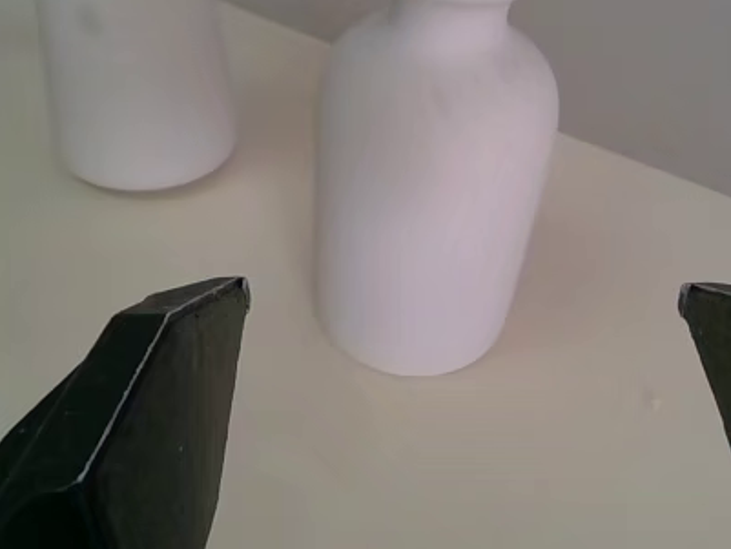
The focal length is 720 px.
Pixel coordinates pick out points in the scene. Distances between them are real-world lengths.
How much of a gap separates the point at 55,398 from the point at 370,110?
152mm

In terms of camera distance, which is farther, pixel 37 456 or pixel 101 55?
pixel 101 55

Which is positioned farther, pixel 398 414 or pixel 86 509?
pixel 398 414

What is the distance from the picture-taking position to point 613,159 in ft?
1.26

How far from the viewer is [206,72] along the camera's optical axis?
308mm

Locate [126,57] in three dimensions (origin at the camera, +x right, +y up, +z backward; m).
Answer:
(-0.093, 0.085, -0.280)

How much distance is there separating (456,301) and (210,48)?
6.17 inches

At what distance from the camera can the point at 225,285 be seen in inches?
3.93

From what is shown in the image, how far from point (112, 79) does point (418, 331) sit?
6.16 inches

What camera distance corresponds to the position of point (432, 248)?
0.23m

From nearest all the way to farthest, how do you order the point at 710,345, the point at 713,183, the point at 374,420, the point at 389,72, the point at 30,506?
the point at 30,506, the point at 710,345, the point at 389,72, the point at 374,420, the point at 713,183

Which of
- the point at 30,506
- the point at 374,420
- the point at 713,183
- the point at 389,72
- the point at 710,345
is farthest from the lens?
the point at 713,183

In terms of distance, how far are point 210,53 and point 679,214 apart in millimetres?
239

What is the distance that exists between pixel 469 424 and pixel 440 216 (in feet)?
0.27

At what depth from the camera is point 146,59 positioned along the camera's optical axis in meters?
0.28

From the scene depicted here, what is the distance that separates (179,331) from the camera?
78 mm

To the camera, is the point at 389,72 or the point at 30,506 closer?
the point at 30,506

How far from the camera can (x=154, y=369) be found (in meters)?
0.07

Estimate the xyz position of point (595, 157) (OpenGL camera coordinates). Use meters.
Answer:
(0.126, 0.064, -0.384)

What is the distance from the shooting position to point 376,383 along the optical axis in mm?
267

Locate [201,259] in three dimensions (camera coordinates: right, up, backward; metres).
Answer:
(-0.068, 0.007, -0.305)

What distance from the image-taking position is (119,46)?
0.28 metres

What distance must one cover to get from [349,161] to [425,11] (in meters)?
0.05
